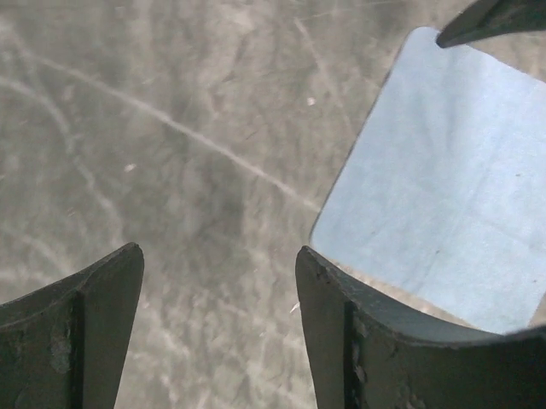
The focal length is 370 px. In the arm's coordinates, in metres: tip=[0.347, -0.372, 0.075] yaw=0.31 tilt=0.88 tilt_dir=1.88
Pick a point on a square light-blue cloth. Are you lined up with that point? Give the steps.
Square light-blue cloth: at (463, 193)
Spot straight below the gripper: (222, 236)
Gap right in the image ≈ 0.136 m
Gap up in the image ≈ 0.026 m
Image right, in the arm's axes = (cos(yaw), sin(yaw)) = (cos(0.31), sin(0.31)) = (0.952, 0.305)
Image up, in the arm's axes = (-sin(yaw), cos(yaw)) = (-0.305, 0.952)
Move = gap right * image right + gap up * image up = 0.136 * (0.952, 0.305) + 0.026 * (-0.305, 0.952) = (0.122, 0.066) m
Goal = tip + move = (0.347, -0.372) + (0.122, 0.066) = (0.469, -0.306) m
Distance to move = sqrt(0.122^2 + 0.066^2) = 0.139 m
Lined up (within 0.02 m)? 0.139 >= 0.02, so no
